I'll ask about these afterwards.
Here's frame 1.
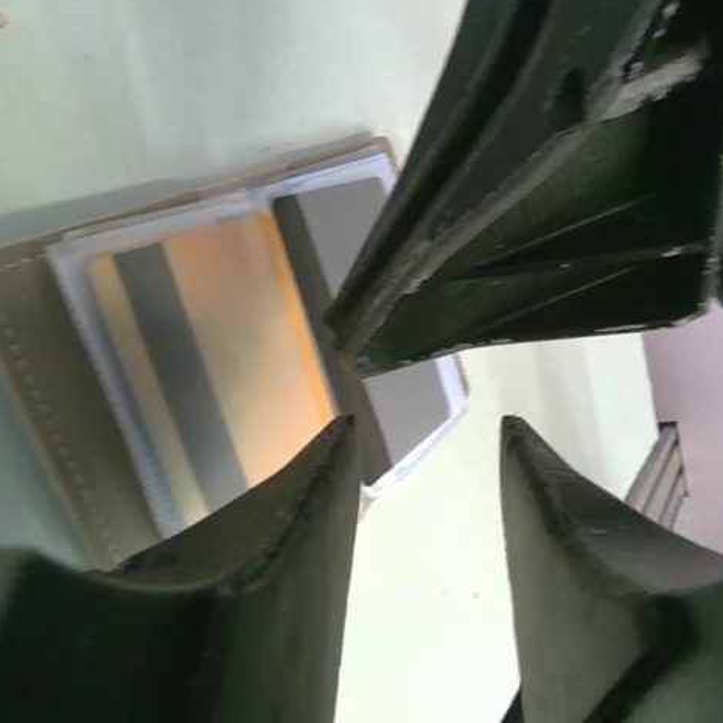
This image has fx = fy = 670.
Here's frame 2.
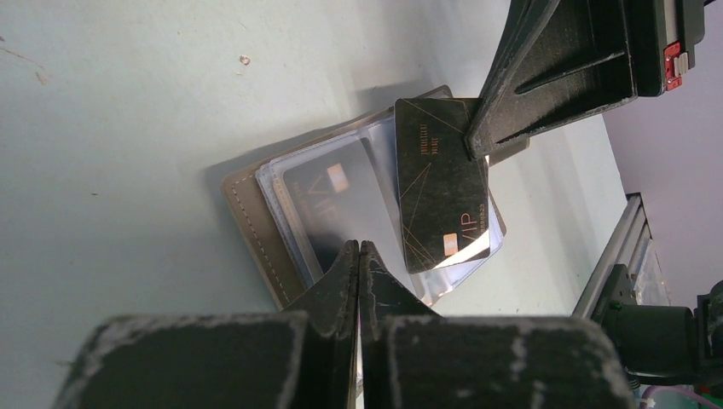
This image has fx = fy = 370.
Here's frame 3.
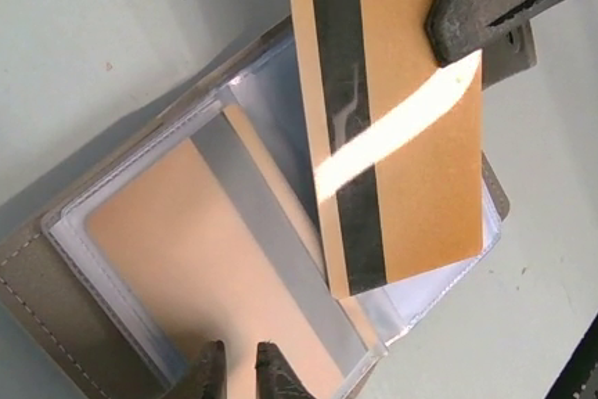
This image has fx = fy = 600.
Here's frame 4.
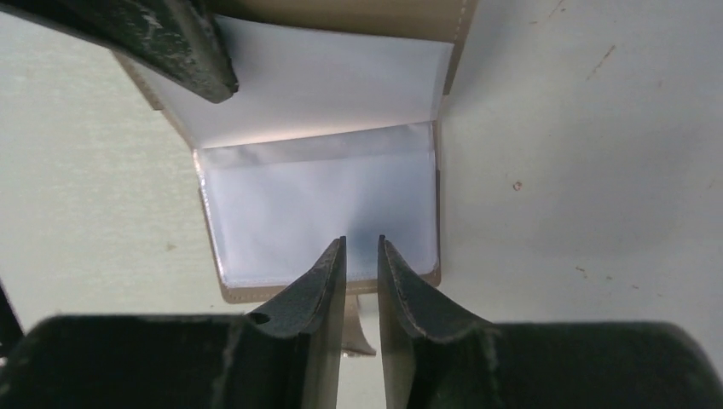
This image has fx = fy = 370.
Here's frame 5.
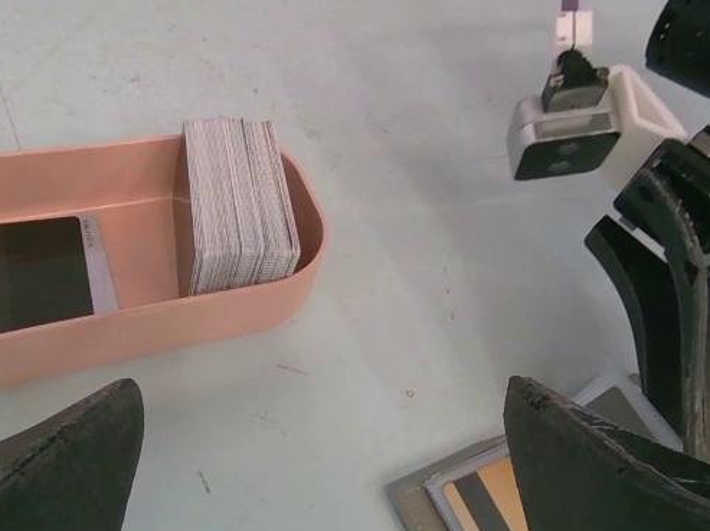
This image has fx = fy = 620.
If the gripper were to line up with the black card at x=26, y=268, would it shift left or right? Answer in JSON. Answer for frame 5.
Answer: {"result": "left"}
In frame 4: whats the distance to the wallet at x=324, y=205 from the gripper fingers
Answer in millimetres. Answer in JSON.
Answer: {"result_mm": 23}
